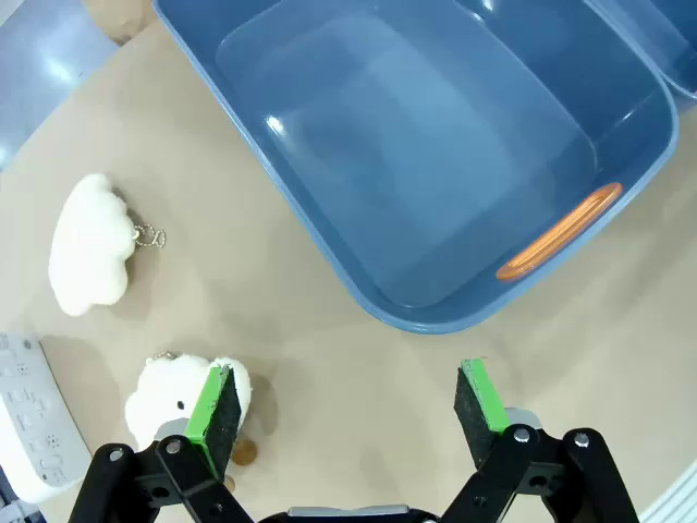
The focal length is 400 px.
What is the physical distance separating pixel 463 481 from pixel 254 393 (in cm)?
15.1

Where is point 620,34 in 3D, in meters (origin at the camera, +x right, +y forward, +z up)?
(0.147, 0.149, 0.126)

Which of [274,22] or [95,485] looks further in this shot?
[274,22]

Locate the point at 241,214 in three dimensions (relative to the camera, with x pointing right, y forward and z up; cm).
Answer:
(-7.3, 26.2, 3.6)

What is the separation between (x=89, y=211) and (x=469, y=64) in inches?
11.62

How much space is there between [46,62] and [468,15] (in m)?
1.970

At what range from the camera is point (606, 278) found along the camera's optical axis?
0.753ft

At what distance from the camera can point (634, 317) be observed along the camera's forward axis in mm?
224

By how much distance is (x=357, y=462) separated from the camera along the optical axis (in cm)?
23.6

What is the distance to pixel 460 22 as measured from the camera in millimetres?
258

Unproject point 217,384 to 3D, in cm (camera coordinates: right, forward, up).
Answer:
(-4.4, 12.5, -4.0)

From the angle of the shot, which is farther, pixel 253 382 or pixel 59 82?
pixel 59 82

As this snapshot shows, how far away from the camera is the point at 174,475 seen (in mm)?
84

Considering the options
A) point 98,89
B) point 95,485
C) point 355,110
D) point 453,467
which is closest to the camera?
point 95,485

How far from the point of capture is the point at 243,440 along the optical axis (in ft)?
0.754

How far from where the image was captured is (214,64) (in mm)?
270

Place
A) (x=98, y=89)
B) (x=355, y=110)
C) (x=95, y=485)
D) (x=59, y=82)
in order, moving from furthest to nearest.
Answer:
(x=59, y=82) > (x=98, y=89) > (x=355, y=110) > (x=95, y=485)

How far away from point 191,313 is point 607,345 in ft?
0.944

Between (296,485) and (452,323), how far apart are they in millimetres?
172

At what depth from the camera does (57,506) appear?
0.833 ft

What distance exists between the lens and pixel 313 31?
0.889ft

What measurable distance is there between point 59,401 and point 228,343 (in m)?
0.177

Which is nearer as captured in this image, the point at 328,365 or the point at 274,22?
the point at 328,365
